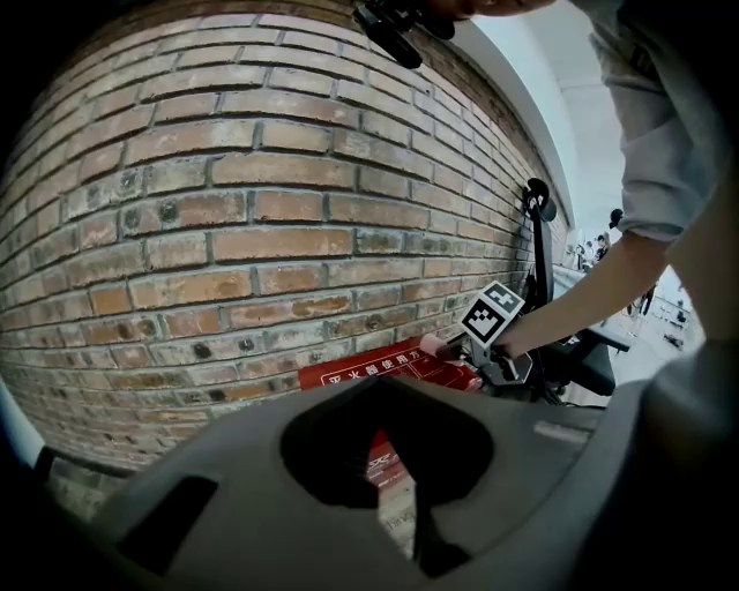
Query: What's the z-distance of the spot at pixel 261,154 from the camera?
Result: About 19.7 centimetres.
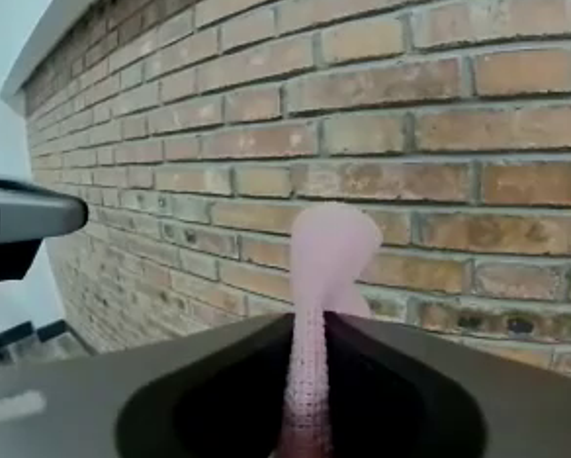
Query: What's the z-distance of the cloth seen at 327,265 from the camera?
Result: About 11.6 centimetres.
